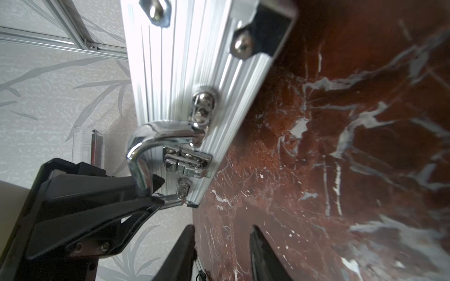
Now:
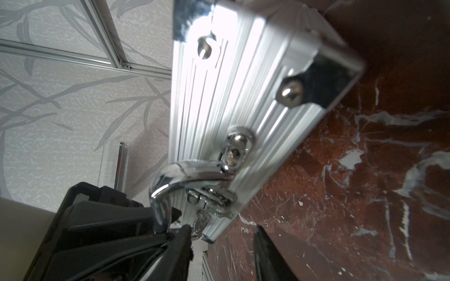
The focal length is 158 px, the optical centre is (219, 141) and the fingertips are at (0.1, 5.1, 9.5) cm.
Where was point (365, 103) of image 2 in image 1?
[310, 71]
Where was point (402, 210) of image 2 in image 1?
[335, 171]
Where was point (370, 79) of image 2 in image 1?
[315, 46]
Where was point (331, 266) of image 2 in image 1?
[284, 230]
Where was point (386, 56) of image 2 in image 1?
[327, 19]
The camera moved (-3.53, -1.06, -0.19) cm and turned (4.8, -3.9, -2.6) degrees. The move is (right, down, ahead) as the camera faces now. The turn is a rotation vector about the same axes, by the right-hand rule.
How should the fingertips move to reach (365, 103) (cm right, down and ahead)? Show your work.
In image 1: (310, 71)
Lens distortion: small
Corrected for the turn = (310, 71) rotated by (-4.8, 3.9, 2.6) degrees = (325, 88)
Parallax in x = 325 - 365 = -40 px
Pixels from centre = 325 - 219 = 106 px
Depth = (focal length * move right - pixels from centre * move ahead) / parallax = (158 * (-3.53) - 106 * (-0.19)) / (-40) = (-557.74 - (-20.14)) / (-40) = -537.6 / (-40) = 13.4 cm
Right of the camera ~ 12.4 cm
Down from the camera ~ -3.0 cm
Offset = (right, down, depth) - fingertips = (12.4, -3.0, 13.4) - (0.1, 5.1, 9.5) = (12.3, -8.1, 3.9) cm
Between the fingers? no
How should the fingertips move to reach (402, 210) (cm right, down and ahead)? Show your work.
In image 1: (335, 171)
Lens distortion: small
Corrected for the turn = (335, 171) rotated by (-4.8, 3.9, 2.6) degrees = (353, 193)
Parallax in x = 353 - 402 = -49 px
Pixels from centre = 353 - 219 = 134 px
Depth = (focal length * move right - pixels from centre * move ahead) / parallax = (158 * (-3.53) - 134 * (-0.19)) / (-49) = (-557.74 - (-25.46)) / (-49) = -532.28 / (-49) = 10.9 cm
Right of the camera ~ 12.6 cm
Down from the camera ~ 4.4 cm
Offset = (right, down, depth) - fingertips = (12.6, 4.4, 10.9) - (0.1, 5.1, 9.5) = (12.5, -0.7, 1.4) cm
Between the fingers? no
